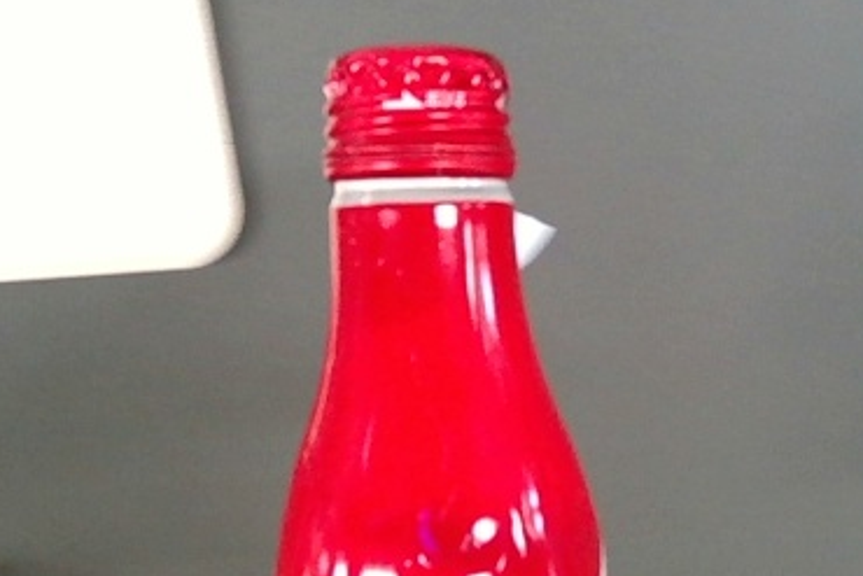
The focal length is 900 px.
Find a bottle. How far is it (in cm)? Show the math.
Position in the image: (441, 553)
Opposite edges: (297, 464), (577, 464)
Span in the image = 577 − 297 = 280 px
Real span ≈ 4.0 cm
Distance = focal length × real span / span in the image = 900 × 4.0 / 280 = 12.9 cm
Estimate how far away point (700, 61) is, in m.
0.448
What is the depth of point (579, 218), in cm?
47.5
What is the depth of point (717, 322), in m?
0.500
